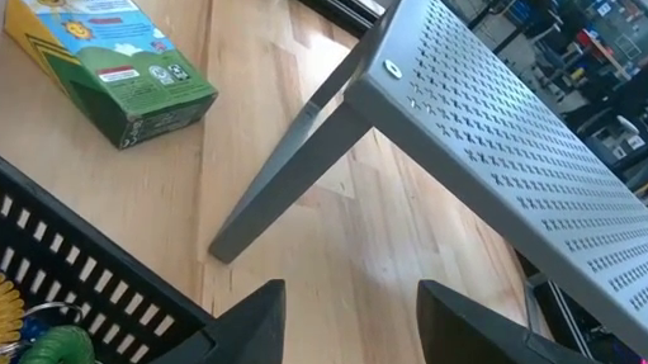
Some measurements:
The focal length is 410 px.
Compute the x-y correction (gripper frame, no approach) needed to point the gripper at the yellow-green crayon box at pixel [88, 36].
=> Left 14.1 cm; up 7.4 cm
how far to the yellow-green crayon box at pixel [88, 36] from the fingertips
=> 22.2 cm
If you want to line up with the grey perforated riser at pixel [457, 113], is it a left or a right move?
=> Right
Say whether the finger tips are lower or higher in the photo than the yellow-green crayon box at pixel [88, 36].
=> Lower
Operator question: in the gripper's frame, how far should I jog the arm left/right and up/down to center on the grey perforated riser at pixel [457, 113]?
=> Right 5.1 cm; up 3.7 cm
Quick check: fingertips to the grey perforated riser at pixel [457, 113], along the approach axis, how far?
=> 9.7 cm
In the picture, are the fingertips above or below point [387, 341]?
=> Above
